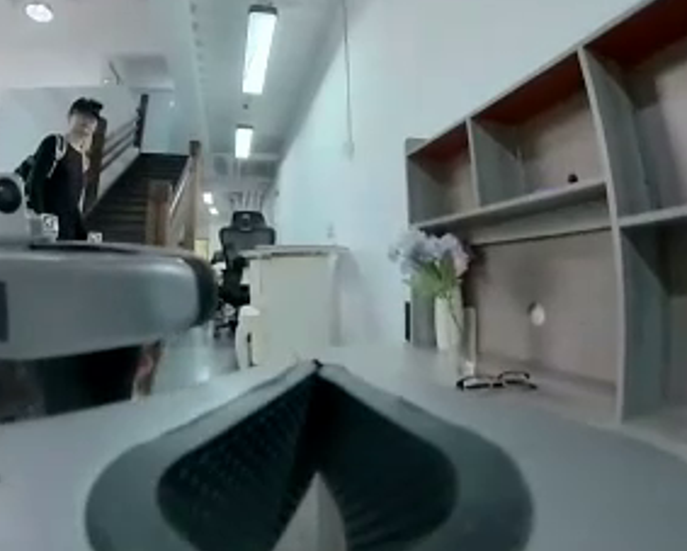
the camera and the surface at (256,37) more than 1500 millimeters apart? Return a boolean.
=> true
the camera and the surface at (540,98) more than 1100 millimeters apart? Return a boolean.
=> false
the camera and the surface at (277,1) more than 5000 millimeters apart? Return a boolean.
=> false
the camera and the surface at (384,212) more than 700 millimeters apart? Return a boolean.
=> true
